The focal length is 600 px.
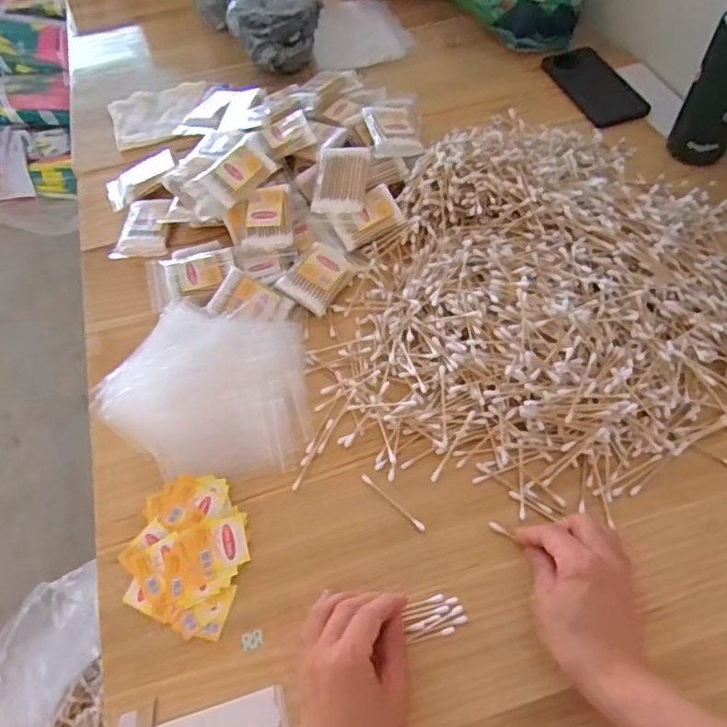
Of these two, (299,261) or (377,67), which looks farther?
(377,67)

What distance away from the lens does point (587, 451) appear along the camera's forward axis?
0.497 m

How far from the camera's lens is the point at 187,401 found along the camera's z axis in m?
0.528

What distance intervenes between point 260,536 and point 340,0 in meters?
0.898

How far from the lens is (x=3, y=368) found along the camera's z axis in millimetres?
1235

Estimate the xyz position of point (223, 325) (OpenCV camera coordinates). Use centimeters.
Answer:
(-13.4, -3.6, 56.9)

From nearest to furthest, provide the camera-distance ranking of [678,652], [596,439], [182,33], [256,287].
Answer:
[678,652]
[596,439]
[256,287]
[182,33]

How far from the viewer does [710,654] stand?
1.372 ft

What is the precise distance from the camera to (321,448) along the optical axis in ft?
1.720

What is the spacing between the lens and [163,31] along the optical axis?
1147 mm

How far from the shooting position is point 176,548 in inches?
18.89

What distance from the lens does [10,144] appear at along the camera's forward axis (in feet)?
4.801

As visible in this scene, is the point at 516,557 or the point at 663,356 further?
the point at 663,356

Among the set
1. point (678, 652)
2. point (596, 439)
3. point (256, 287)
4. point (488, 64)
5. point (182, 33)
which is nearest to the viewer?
point (678, 652)

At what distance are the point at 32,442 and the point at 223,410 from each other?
0.895 meters

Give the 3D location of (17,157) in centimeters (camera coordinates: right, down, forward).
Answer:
(-85.2, -50.7, 147.1)

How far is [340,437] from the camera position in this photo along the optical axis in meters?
0.530

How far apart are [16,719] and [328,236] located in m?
0.705

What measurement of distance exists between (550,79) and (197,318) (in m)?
0.573

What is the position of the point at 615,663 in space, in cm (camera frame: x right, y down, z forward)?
(15.4, 18.4, 36.5)

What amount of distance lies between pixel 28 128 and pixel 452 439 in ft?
4.989

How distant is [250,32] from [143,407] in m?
0.552

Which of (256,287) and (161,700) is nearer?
(161,700)
